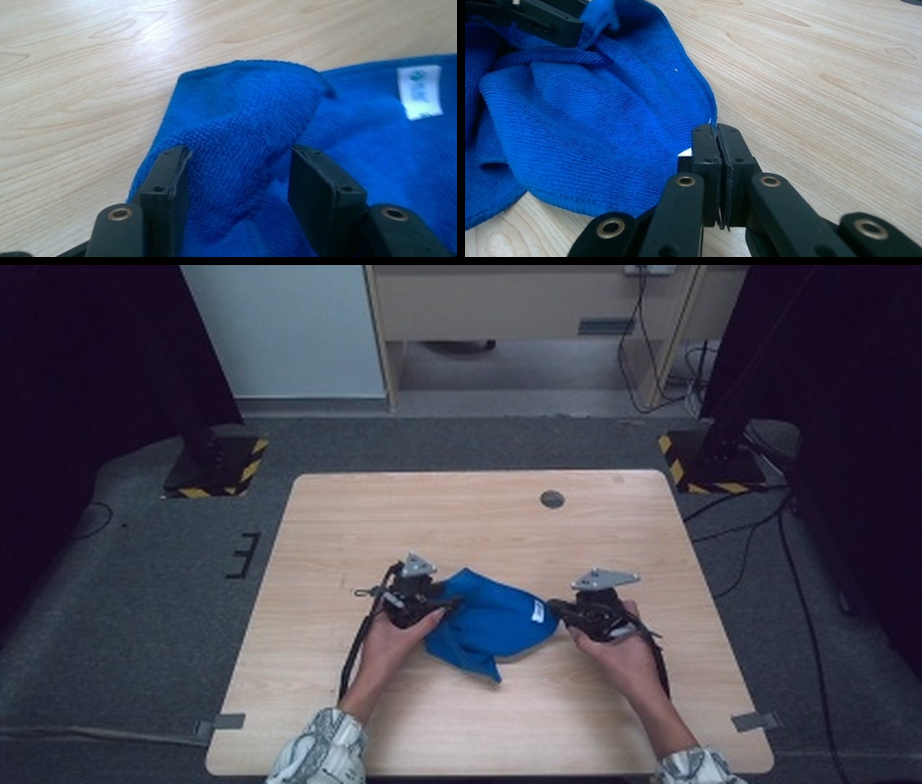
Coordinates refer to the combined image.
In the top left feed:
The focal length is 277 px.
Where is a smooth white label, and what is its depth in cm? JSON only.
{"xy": [419, 91], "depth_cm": 18.7}
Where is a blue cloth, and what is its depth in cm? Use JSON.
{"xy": [246, 126], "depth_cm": 11.7}
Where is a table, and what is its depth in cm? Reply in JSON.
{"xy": [55, 80], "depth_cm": 15.7}
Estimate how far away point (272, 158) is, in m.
0.117
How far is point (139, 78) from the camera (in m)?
0.167
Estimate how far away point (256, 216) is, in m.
0.104
